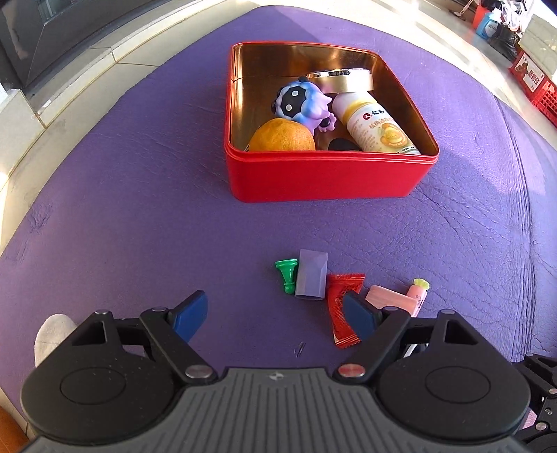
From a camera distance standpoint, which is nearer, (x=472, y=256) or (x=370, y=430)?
(x=370, y=430)

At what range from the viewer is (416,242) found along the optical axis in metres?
0.214

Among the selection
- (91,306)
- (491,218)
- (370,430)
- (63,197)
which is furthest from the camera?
(491,218)

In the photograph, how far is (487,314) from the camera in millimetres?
189

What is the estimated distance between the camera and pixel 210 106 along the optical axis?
26.6cm

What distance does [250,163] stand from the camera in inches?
6.69

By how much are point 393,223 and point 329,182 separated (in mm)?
74

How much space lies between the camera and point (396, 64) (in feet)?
1.140

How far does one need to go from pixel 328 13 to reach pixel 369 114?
541 mm

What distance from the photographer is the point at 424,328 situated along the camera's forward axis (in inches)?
3.06

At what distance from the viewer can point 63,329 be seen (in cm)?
14.2

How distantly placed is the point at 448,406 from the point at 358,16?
794mm

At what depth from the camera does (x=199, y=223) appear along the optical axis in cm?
20.8

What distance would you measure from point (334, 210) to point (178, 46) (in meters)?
0.424

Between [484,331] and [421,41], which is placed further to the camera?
[421,41]

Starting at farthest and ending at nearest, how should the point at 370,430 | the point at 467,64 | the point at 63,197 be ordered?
the point at 467,64 > the point at 63,197 > the point at 370,430

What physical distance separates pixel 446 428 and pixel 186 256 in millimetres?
195

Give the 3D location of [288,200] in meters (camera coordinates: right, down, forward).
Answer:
(0.011, -0.029, 0.218)

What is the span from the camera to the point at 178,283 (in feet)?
0.616

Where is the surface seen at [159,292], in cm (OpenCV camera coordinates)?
(-8.8, 4.3, 18.4)

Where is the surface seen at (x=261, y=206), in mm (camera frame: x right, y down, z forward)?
(-11, -24, 217)

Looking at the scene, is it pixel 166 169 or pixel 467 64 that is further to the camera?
pixel 467 64

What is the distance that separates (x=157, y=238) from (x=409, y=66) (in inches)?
18.83
